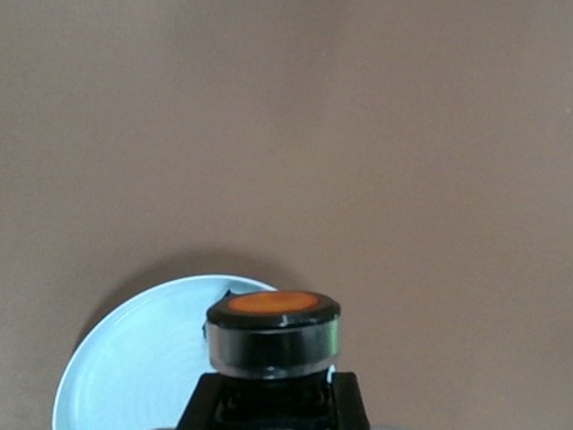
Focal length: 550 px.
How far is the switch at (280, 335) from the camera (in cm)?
14.1
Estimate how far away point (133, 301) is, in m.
0.343
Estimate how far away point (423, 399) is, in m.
0.437
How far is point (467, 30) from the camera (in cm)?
40.1
